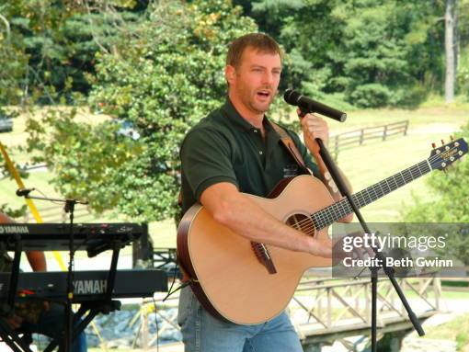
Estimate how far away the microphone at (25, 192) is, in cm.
585.5
